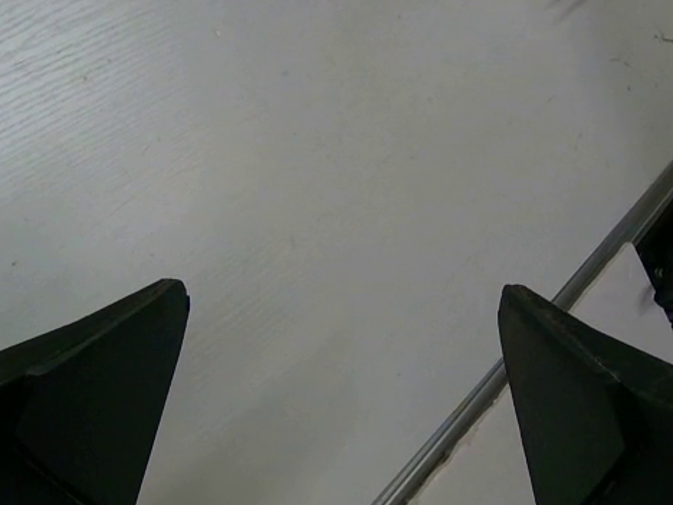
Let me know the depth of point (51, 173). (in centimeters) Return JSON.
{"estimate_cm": 33.4}
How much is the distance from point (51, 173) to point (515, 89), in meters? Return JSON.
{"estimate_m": 0.388}
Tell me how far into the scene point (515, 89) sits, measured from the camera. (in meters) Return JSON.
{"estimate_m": 0.507}
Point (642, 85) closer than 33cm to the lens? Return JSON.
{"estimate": false}
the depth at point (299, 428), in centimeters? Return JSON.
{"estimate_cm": 41.2}
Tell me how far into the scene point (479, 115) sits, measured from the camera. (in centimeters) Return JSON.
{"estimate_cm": 48.7}
